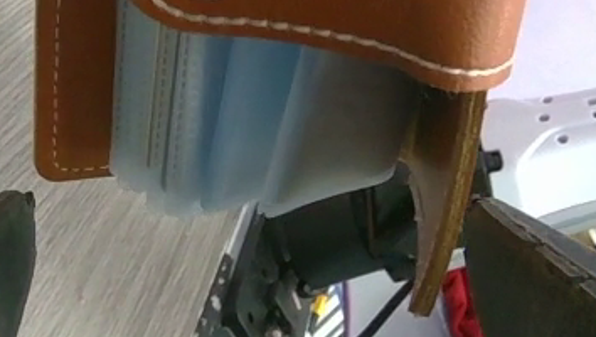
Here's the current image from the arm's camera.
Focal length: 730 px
the spot at pixel [455, 283] distance to camera	850 millimeters
camera range to the spot at pixel [261, 248]	452 millimeters
3D dist the spot at pixel [455, 283] to the spot at pixel [388, 110]	761 millimeters
depth at the spot at pixel [100, 300]	313 millimeters
viewer distance to the spot at pixel [293, 256]	465 millimeters
